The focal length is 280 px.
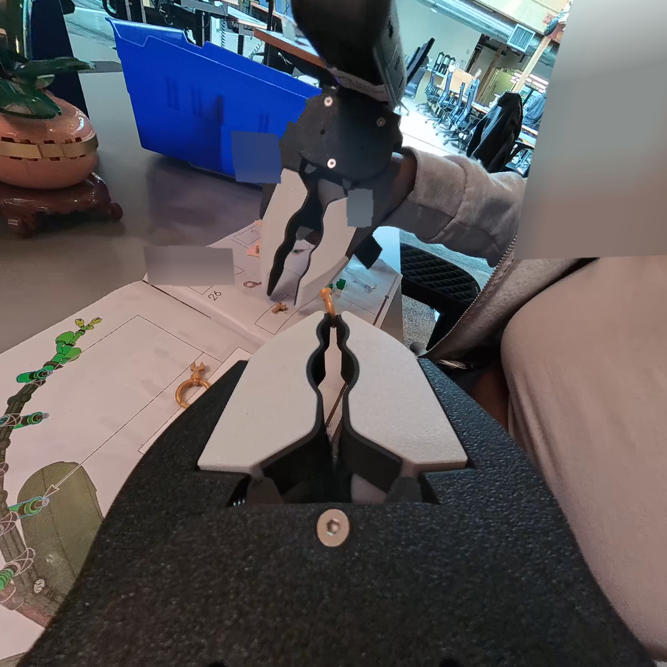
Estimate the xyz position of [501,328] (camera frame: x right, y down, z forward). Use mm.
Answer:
(176, -5, 292)

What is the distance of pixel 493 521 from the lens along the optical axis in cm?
5.4

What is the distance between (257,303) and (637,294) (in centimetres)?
27.7

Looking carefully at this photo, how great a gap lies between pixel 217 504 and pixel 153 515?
0.01 metres

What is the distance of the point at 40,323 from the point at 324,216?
0.19 metres

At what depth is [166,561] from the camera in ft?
0.15

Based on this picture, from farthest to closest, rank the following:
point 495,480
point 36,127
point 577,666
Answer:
point 36,127 > point 495,480 > point 577,666

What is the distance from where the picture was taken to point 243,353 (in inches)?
7.79

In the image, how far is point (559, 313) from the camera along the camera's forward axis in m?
0.23

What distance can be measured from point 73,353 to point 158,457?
0.480 ft

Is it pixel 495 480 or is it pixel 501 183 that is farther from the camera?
pixel 501 183

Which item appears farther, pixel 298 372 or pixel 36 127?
pixel 36 127

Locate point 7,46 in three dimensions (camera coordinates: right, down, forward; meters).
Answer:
(-0.200, -0.176, 0.172)

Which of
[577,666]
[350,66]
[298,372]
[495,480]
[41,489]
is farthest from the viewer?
[350,66]

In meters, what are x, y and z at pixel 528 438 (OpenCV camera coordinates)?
(0.150, 0.081, 0.215)

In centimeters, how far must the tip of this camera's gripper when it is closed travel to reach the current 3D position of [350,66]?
13.1

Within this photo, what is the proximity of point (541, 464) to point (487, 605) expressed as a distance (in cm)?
20.6

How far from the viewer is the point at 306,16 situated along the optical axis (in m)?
0.12

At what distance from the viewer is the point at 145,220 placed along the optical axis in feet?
0.86

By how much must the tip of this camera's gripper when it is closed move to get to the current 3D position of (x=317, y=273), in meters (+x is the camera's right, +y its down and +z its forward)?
(-0.012, -0.036, 0.063)

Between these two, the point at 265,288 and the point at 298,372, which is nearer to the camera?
the point at 298,372

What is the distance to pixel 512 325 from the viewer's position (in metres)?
0.26

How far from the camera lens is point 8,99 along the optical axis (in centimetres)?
15.8

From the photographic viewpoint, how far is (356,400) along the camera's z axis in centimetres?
8.0

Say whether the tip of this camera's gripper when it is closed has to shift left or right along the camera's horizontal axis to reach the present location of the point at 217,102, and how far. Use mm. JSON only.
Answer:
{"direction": "left", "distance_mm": 121}

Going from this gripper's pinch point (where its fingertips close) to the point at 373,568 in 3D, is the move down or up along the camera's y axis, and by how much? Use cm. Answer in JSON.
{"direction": "down", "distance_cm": 4.6}

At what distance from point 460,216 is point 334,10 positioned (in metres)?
0.20
